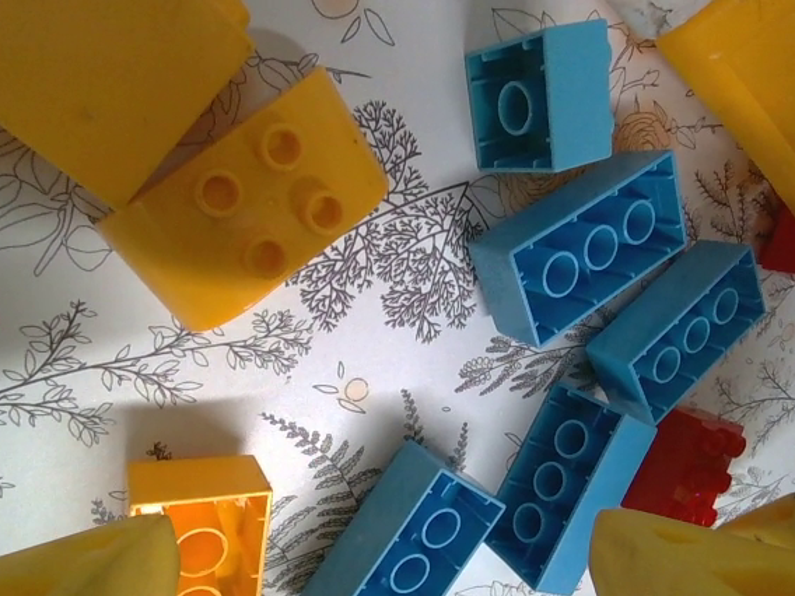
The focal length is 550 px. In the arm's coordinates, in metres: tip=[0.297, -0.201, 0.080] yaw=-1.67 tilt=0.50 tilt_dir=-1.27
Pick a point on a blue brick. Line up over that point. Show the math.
Blue brick: at (385, 577)
Where the gripper would land: (276, 408)
Gap right in the image ≈ 0.024 m
Gap up in the image ≈ -0.050 m
Image right, in the arm's axes = (cos(yaw), sin(yaw)) = (cos(-1.67), sin(-1.67)) = (-0.099, -0.995)
Image up, in the arm's axes = (-sin(yaw), cos(yaw)) = (0.995, -0.099)
Move = gap right · image right + gap up · image up = 0.024 · (-0.099, -0.995) + (-0.050) · (0.995, -0.099) = (-0.052, -0.019) m
New position = tip + move = (0.297, -0.201) + (-0.052, -0.019) = (0.245, -0.220) m
Length of the move = √((-0.052)² + (-0.019)²) = 0.055 m
Lined up before moving (within 0.02 m)? 0.055 ≥ 0.02, so no
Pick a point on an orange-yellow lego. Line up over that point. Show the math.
Orange-yellow lego: at (251, 209)
Where the gripper would land: (276, 408)
Gap right in the image ≈ -0.007 m
Gap up in the image ≈ 0.055 m
Image right, in the arm's axes = (cos(yaw), sin(yaw)) = (cos(-1.67), sin(-1.67)) = (-0.099, -0.995)
Image up, in the arm's axes = (-sin(yaw), cos(yaw)) = (0.995, -0.099)
Move = gap right · image right + gap up · image up = -0.007 · (-0.099, -0.995) + 0.055 · (0.995, -0.099) = (0.055, 0.002) m
New position = tip + move = (0.297, -0.201) + (0.055, 0.002) = (0.352, -0.199) m
Length of the move = √(0.055² + 0.002²) = 0.055 m
Lined up before moving (within 0.02 m)? 0.055 ≥ 0.02, so no
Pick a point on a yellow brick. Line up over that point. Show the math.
Yellow brick: at (98, 83)
Where the gripper would land: (276, 408)
Gap right in the image ≈ -0.034 m
Gap up in the image ≈ 0.076 m
Image right, in the arm's axes = (cos(yaw), sin(yaw)) = (cos(-1.67), sin(-1.67)) = (-0.099, -0.995)
Image up, in the arm's axes = (-sin(yaw), cos(yaw)) = (0.995, -0.099)
Move = gap right · image right + gap up · image up = -0.034 · (-0.099, -0.995) + 0.076 · (0.995, -0.099) = (0.079, 0.026) m
New position = tip + move = (0.297, -0.201) + (0.079, 0.026) = (0.376, -0.175) m
Length of the move = √(0.079² + 0.026²) = 0.083 m
Lined up before moving (within 0.02 m)? 0.083 ≥ 0.02, so no
